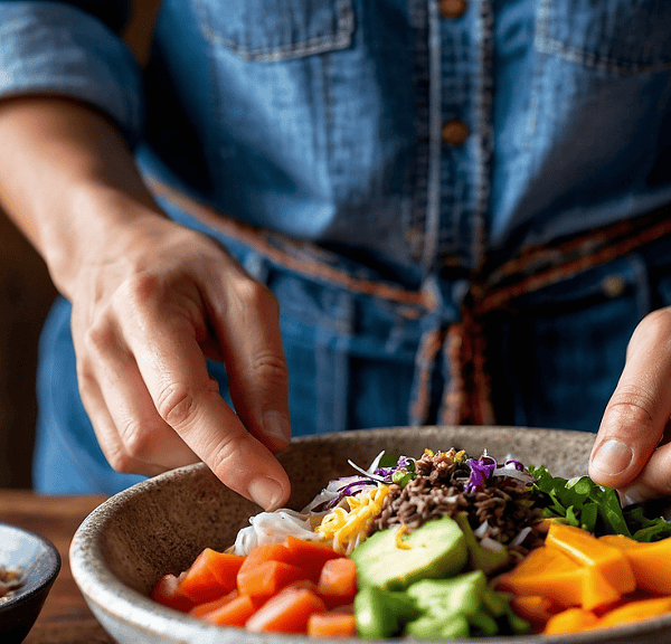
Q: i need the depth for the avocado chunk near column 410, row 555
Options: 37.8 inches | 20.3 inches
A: 20.3 inches
